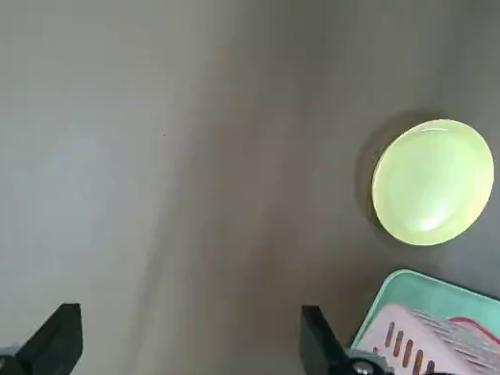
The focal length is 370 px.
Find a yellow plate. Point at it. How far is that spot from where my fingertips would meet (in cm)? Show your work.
Where the fingertips would meet: pixel (193, 310), depth ~ 15.6 cm
Yellow plate: pixel (433, 182), depth ~ 54.8 cm
Ahead = object depth - fingertip depth = 54.8 - 15.6 = 39.2 cm
Right of the fingertips ~ 33.3 cm
Down from the fingertips ~ -6.2 cm
Distance = sqrt(ahead**2 + right**2 + down**2) = sqrt(39.2**2 + 33.3**2 + (-6.2)**2) = 51.8 cm
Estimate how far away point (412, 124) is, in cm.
52.9
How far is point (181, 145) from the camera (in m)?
0.501
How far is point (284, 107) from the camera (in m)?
0.504
